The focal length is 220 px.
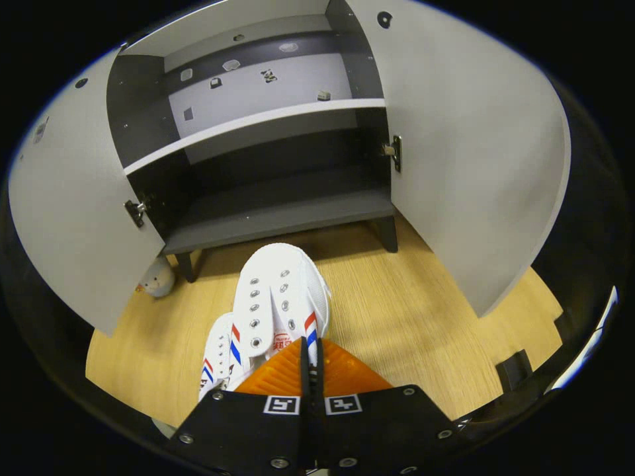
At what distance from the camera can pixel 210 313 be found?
40.0 centimetres

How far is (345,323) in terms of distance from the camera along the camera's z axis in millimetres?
346

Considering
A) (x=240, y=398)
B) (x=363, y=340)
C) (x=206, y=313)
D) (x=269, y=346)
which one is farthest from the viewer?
(x=206, y=313)

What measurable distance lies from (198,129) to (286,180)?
0.328 metres

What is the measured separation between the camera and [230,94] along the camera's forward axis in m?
0.420

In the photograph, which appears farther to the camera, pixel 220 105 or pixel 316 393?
pixel 220 105

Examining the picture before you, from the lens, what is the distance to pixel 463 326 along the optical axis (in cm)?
28.3

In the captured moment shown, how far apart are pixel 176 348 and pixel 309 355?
1.391 ft

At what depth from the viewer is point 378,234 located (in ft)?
1.707

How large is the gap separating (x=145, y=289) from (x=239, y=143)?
0.537 m

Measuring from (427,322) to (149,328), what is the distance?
64.6 centimetres

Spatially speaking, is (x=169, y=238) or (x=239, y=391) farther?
(x=169, y=238)

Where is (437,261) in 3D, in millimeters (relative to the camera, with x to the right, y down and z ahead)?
(269, 58, 416)

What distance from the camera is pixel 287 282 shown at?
175 millimetres

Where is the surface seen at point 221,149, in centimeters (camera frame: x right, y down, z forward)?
(-28.6, -30.7, 54.4)

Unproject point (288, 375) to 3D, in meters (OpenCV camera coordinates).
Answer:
(-0.015, 0.082, 0.089)

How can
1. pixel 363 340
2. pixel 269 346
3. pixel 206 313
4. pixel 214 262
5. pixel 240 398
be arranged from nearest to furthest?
pixel 240 398, pixel 269 346, pixel 363 340, pixel 206 313, pixel 214 262

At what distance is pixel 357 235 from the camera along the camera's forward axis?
52.8 centimetres

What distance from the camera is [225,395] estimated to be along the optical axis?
0.190 ft

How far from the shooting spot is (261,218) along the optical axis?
440 millimetres

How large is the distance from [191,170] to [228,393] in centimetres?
71.3

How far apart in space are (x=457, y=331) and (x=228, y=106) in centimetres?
80.1

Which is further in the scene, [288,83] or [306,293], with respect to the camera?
[288,83]
